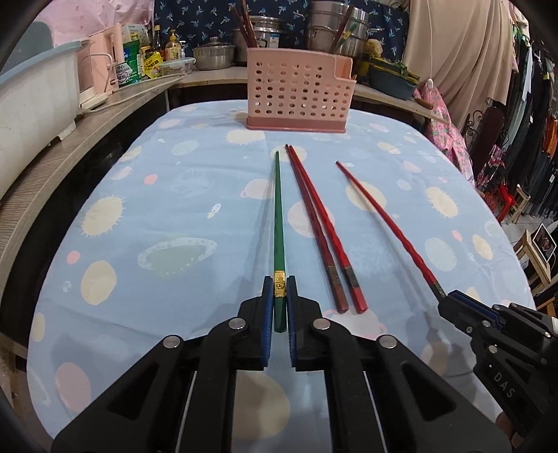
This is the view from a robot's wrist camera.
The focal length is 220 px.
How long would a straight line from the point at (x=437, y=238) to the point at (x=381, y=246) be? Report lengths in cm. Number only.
8.8
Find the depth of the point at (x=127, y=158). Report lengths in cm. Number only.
27.0
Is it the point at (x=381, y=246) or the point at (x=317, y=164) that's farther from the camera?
point at (x=317, y=164)
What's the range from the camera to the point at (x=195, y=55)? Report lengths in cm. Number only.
63.6
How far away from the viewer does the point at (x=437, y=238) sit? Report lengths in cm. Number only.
20.3
